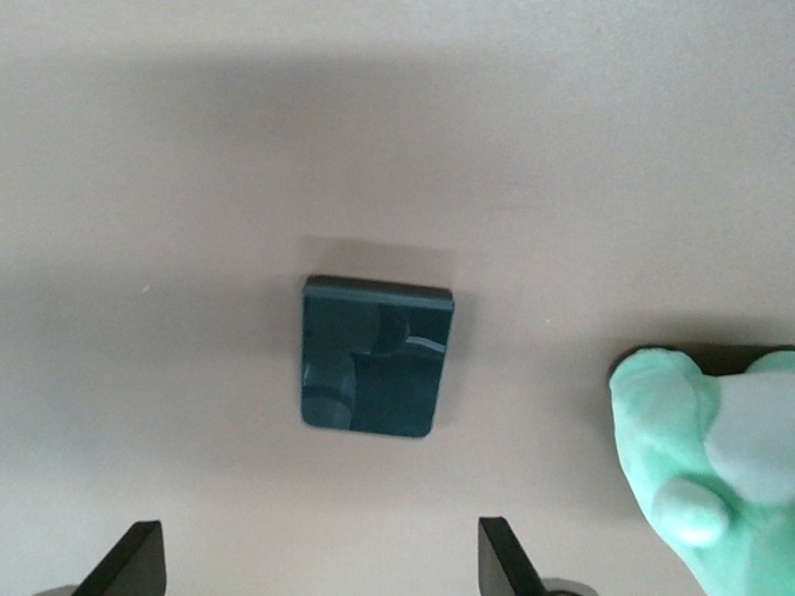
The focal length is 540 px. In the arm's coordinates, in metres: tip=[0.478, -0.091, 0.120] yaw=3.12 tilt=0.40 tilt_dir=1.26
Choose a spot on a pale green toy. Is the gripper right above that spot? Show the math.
Pale green toy: pixel (704, 442)
Spot straight below the gripper: (358, 343)
Gap right in the image ≈ 0.141 m
Gap up in the image ≈ -0.006 m
Image right, in the arm's axes = (cos(yaw), sin(yaw)) = (cos(3.12), sin(3.12)) = (-1.000, 0.022)
Image up, in the arm's axes = (-sin(yaw), cos(yaw)) = (-0.022, -1.000)
Move = gap right × image right + gap up × image up = 0.141 × (-1.000, 0.022) + (-0.006) × (-0.022, -1.000) = (-0.141, 0.009) m
Target = tip + move = (0.478, -0.091) + (-0.141, 0.009) = (0.337, -0.082) m
Length of the move = √((-0.141)² + 0.009²) = 0.141 m
Lined up (within 0.02 m)? 0.141 ≥ 0.02, so no
